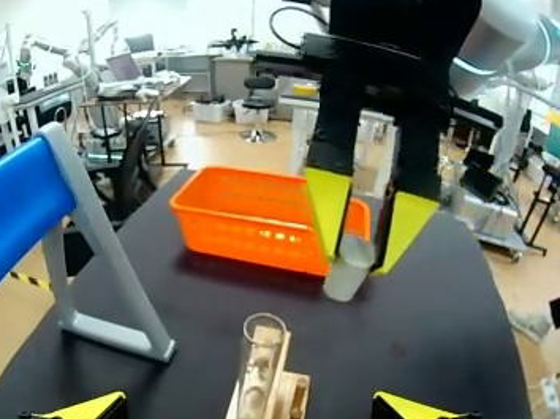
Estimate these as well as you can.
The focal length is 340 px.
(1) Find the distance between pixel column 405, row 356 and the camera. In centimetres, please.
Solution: About 37.7 centimetres.
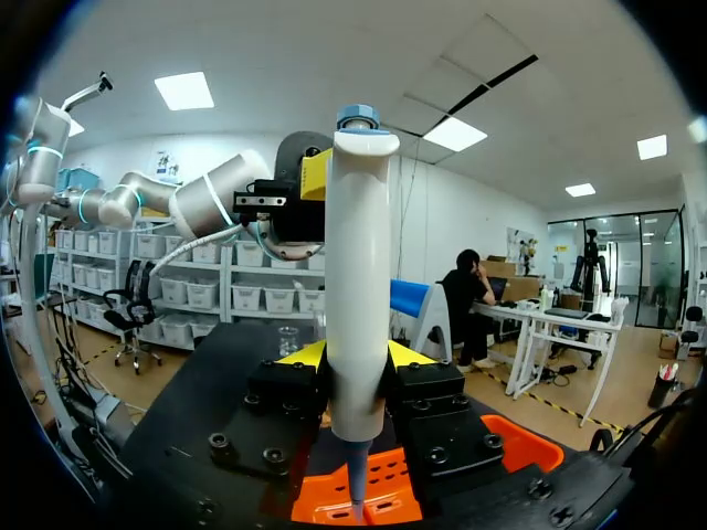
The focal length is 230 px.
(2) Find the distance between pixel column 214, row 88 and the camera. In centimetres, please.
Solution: About 151.3 centimetres.
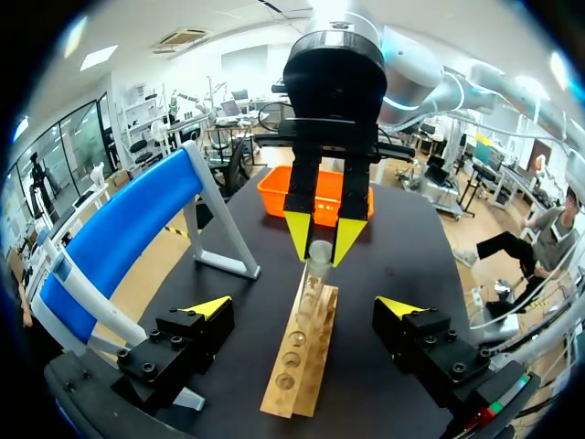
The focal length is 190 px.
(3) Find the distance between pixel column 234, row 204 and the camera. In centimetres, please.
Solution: About 57.2 centimetres.
